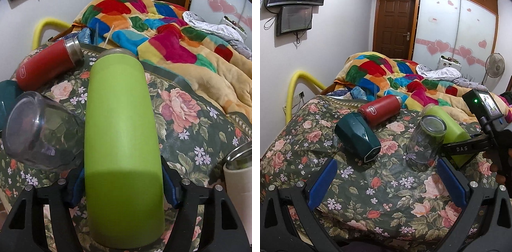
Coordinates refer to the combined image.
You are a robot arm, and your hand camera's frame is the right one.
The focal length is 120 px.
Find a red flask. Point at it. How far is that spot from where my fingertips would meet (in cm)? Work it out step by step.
Where the fingertips would meet: pixel (387, 156), depth ≈ 13.1 cm
Red flask: pixel (381, 110), depth ≈ 29.3 cm
Forward = object depth - fingertip depth = 29.3 - 13.1 = 16.2 cm
Right of the fingertips ≈ -1.4 cm
Down from the fingertips ≈ -7.0 cm
Distance = √(forward² + right² + down²) = √(16.2² + (-1.4)² + (-7.0)²) = 17.7 cm
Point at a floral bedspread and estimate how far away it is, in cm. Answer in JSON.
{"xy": [387, 186], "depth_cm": 20.3}
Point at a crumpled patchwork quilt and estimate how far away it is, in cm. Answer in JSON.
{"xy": [406, 81], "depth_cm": 76.8}
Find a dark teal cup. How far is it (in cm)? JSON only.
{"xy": [358, 135], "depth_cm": 21.2}
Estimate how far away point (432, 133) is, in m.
0.197
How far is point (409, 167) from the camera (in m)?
0.234
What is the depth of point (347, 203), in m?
0.171
